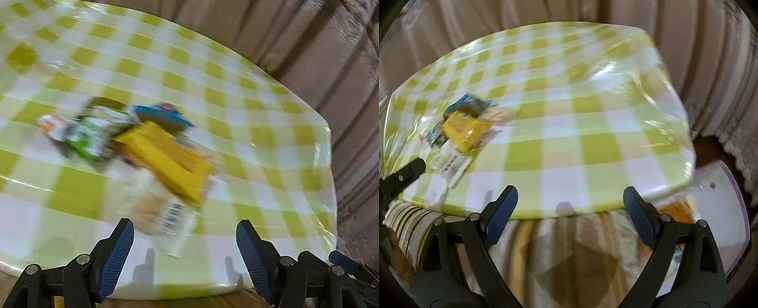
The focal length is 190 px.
Can you tell if the green-and-white pack near (94, 133) is closer to the camera than the spot at pixel (278, 288)?
no

Estimate the distance that separates the green-and-white pack near (94, 133) and the yellow pack near (167, 164). [centimetres]
roughly 8.9 cm

So how far away from us is the blue pack near (161, 114) in this picture? [centimetres]
roughly 24.1 cm

I'm checking: the green-checked table near (32, 199) further than 30 cm from the camera?
no

